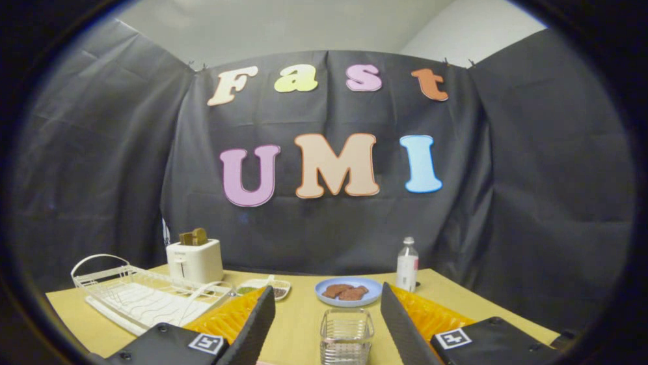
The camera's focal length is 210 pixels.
Taking depth into account, the table at pixel 298,328 and the spot at 343,261 are 0.504 m apart.
From the viewpoint of this photo, the table at pixel 298,328 is 0.350 m away.
Between the spot at 448,226 and the spot at 271,70, the distance is 1.310 m.
Seen from the camera, the spot at 280,271 lies at a depth of 0.851 m.
From the viewpoint of this photo, the spot at 271,70 is 1.066 m away.
